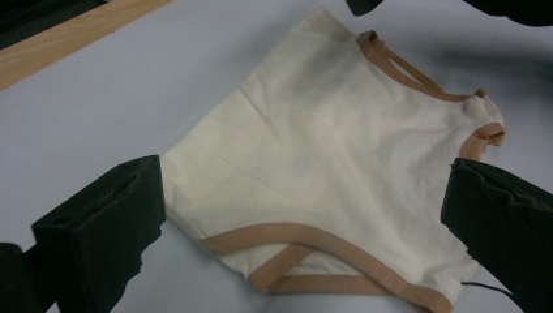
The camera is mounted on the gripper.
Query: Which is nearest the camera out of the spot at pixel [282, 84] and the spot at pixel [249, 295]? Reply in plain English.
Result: Looks like the spot at pixel [249, 295].
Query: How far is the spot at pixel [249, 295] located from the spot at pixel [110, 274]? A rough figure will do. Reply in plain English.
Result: Around 12 centimeters, point to point.
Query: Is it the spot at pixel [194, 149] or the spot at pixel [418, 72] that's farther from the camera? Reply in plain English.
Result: The spot at pixel [418, 72], by depth.
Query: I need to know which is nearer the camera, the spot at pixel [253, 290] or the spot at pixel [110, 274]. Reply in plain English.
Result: Looks like the spot at pixel [110, 274].
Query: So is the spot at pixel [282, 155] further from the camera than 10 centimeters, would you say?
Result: yes
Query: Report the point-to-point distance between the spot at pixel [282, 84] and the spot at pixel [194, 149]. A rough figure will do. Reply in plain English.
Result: About 11 centimeters apart.
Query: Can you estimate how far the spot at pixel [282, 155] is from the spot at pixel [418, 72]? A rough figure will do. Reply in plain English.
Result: Close to 19 centimeters.
